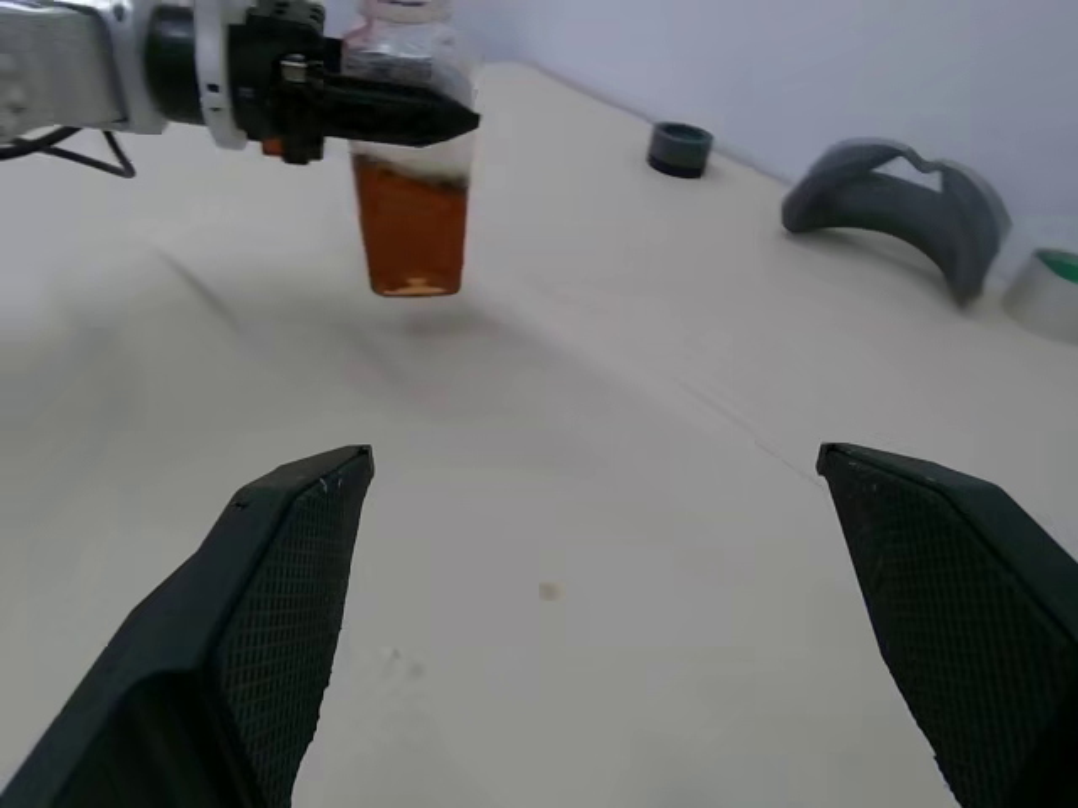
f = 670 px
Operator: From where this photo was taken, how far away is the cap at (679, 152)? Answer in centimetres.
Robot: Around 66.6cm.
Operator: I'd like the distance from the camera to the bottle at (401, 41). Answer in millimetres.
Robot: It's 298mm away.
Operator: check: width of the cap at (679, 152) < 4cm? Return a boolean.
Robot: false
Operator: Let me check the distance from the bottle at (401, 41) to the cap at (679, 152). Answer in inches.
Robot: Straight line: 17.0in.
